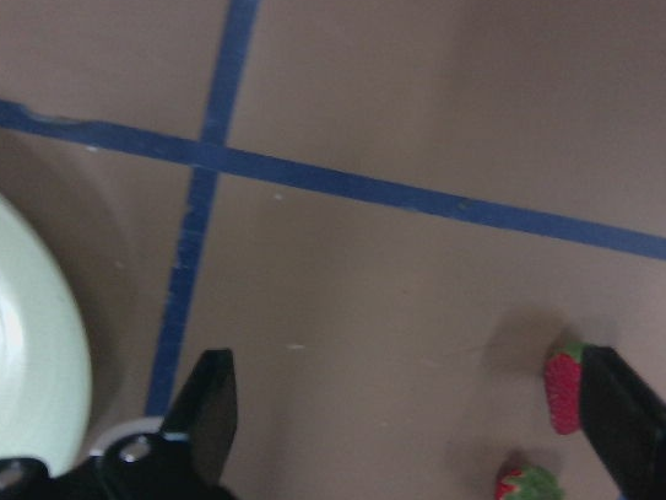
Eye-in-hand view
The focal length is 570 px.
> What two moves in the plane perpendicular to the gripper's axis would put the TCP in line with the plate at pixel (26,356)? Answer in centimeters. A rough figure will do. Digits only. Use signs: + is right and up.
[-14, -2]
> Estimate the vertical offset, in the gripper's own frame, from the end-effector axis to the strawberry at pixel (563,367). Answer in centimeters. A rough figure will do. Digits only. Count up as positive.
-4
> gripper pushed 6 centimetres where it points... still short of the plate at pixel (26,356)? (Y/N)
N
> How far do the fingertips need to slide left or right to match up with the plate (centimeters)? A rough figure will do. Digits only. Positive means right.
-14
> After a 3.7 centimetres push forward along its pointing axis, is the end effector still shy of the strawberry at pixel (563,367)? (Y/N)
Y
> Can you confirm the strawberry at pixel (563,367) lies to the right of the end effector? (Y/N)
Y
